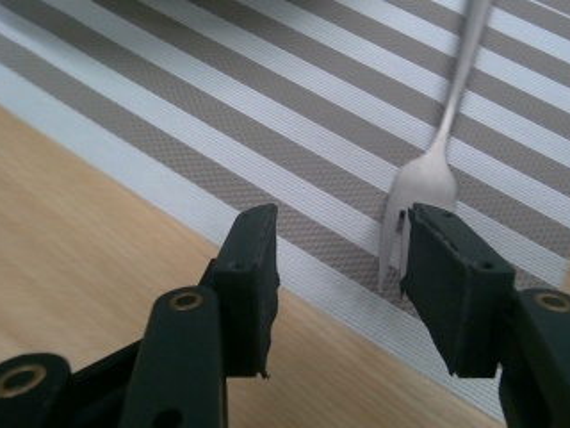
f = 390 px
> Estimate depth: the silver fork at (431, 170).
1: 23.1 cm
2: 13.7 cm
2
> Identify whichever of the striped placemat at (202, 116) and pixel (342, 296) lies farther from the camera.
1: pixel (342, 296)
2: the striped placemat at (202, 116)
2
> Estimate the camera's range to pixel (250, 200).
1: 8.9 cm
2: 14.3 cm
2
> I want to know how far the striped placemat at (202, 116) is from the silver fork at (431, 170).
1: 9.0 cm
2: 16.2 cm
1
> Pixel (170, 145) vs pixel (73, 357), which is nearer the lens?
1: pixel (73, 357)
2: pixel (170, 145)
1
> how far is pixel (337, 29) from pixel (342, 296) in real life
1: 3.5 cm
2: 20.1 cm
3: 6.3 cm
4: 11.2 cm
4
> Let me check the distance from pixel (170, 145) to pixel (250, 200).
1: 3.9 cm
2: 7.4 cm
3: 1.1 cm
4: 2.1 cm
1
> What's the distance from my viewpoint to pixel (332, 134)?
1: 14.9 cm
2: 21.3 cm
1
